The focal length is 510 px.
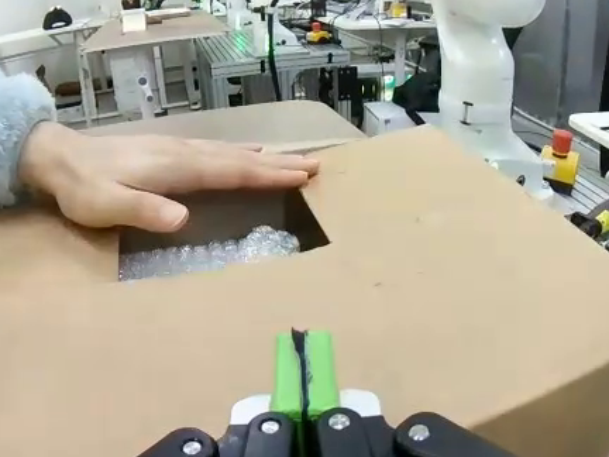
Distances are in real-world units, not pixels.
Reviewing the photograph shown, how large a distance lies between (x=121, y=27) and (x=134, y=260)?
2067 millimetres

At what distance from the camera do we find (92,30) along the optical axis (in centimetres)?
313.0

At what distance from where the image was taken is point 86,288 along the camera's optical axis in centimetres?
20.9

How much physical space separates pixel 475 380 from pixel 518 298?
0.169ft

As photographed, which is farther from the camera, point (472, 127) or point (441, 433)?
point (472, 127)

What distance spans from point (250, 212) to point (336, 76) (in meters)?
1.989

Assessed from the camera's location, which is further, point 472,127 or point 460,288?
point 472,127

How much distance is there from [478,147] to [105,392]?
0.659 metres

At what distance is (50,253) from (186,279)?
0.083 m

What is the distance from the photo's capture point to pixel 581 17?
2.753m

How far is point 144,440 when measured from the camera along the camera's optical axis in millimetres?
140

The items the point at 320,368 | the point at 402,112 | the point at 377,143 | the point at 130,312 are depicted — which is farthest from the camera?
the point at 402,112

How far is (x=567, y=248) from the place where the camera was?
22.6 cm

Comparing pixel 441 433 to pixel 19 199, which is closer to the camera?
pixel 441 433

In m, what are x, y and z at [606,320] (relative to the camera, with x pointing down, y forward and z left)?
(0.037, 0.179, -0.122)

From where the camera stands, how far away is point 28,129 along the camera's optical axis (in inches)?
10.60

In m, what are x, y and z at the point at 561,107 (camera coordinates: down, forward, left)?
(-0.821, 3.189, -1.803)

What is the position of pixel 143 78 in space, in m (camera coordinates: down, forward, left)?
(-0.579, 1.843, 0.617)

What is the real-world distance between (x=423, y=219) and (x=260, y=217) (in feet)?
0.377

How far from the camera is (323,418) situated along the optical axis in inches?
4.19

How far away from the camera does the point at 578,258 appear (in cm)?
21.8

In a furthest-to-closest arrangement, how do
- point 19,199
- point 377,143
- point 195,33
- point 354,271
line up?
point 195,33, point 377,143, point 19,199, point 354,271

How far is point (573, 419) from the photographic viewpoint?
0.173 metres
